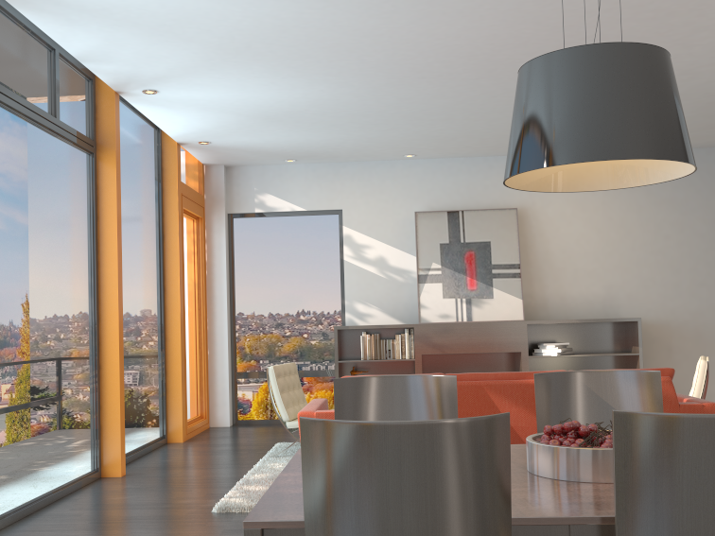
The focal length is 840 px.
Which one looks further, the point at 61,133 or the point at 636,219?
the point at 636,219

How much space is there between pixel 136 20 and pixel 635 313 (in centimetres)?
687

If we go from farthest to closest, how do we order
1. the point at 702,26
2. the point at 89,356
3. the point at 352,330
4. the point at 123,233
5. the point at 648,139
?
the point at 352,330 > the point at 123,233 > the point at 89,356 > the point at 702,26 > the point at 648,139

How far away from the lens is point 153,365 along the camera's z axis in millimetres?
8362

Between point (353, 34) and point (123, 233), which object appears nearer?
point (353, 34)

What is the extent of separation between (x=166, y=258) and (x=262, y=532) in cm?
704

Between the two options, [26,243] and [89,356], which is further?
[89,356]

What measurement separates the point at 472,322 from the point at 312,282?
6.79 ft

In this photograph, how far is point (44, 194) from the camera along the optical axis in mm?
5889

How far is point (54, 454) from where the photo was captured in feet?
19.2

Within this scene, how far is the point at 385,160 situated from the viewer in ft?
33.3

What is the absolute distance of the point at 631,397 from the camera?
10.6 ft

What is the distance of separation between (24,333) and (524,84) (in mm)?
4091

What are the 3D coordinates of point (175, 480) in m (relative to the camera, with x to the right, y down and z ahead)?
(-1.42, 1.65, 6.46)

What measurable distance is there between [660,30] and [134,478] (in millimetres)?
5140

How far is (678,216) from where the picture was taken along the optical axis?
9982 millimetres

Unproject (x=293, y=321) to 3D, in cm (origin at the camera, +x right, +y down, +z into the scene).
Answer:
(-78, 66, 1018)

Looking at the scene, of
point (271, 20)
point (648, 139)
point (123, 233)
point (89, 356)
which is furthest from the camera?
point (123, 233)

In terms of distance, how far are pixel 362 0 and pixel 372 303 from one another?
17.5 ft

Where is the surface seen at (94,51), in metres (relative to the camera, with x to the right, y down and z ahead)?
(-1.86, -1.52, 5.92)

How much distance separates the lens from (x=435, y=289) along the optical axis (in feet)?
32.0

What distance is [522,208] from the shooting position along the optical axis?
1007 centimetres

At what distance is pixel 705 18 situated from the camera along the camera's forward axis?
223 inches
